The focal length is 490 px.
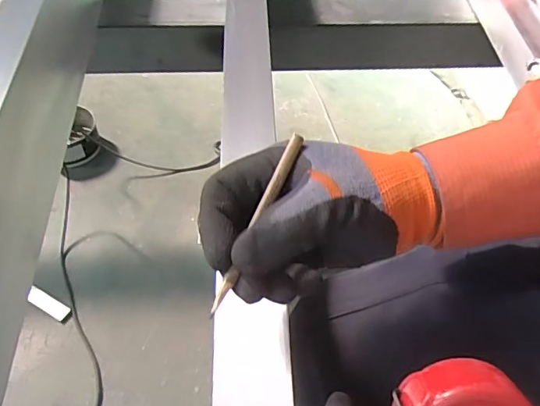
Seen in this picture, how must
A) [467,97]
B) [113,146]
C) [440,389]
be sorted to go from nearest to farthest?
1. [440,389]
2. [113,146]
3. [467,97]

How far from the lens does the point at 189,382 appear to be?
0.95 metres

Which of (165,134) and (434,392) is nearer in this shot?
(434,392)

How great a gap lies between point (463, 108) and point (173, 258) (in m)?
0.99

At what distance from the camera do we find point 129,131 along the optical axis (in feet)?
4.71

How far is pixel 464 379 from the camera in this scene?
0.23 m

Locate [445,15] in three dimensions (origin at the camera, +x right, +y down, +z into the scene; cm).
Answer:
(32.5, -34.9, 90.5)

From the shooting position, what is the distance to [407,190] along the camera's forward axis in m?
0.26

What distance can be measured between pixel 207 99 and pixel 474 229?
1.32 metres

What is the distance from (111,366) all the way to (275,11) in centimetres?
74.9

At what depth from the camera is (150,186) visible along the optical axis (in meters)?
1.31

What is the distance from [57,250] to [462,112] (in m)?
1.22

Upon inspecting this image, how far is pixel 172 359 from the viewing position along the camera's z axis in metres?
0.98

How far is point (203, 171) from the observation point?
1310mm

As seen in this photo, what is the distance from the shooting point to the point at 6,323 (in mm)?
1090

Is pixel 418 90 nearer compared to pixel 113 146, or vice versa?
pixel 113 146

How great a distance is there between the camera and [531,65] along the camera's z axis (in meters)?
0.69

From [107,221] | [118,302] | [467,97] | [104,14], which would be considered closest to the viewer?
[104,14]

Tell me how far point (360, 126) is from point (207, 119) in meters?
0.46

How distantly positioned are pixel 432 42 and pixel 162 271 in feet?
2.48

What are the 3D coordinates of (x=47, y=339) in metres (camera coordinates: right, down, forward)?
(-0.472, 0.288, 1.032)

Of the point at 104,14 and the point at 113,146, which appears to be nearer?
the point at 104,14

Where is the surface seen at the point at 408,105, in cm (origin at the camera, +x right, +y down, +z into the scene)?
(44.7, -31.4, 157.4)
